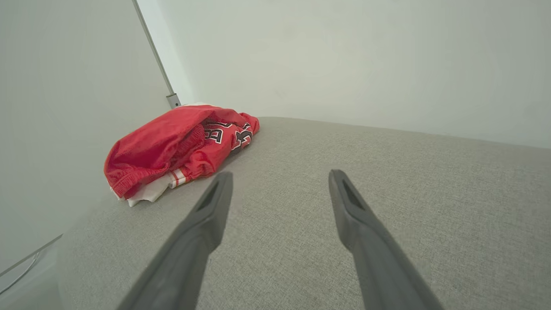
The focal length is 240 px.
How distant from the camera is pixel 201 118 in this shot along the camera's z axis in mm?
388

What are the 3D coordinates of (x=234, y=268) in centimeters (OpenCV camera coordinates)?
(-3.9, 10.7, 22.2)

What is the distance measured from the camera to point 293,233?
0.767ft

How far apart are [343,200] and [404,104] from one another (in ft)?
1.702

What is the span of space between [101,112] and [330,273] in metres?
1.009

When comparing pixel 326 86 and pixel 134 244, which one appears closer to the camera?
pixel 134 244

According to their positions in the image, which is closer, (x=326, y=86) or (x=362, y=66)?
(x=362, y=66)

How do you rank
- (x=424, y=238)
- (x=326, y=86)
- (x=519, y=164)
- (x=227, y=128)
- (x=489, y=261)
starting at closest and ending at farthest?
(x=489, y=261) < (x=424, y=238) < (x=519, y=164) < (x=227, y=128) < (x=326, y=86)

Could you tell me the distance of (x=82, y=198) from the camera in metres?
0.887

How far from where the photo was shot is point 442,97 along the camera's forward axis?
18.20 inches

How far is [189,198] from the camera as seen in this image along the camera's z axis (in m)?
0.342

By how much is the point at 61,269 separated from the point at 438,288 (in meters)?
0.455

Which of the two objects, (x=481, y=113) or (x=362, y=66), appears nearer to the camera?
(x=481, y=113)

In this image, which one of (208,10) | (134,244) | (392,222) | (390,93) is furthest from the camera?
(208,10)

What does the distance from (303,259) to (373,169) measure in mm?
146

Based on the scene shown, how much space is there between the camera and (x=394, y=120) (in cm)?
55.0

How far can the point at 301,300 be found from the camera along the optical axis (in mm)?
178

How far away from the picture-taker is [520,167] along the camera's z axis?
23.1 cm

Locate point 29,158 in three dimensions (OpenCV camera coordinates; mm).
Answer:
(-781, 11, 772)

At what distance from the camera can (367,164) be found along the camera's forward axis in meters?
0.299

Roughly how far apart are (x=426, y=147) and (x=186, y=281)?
13.14 inches

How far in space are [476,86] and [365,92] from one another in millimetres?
218

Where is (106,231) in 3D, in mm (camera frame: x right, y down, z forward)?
(-247, 112, 352)
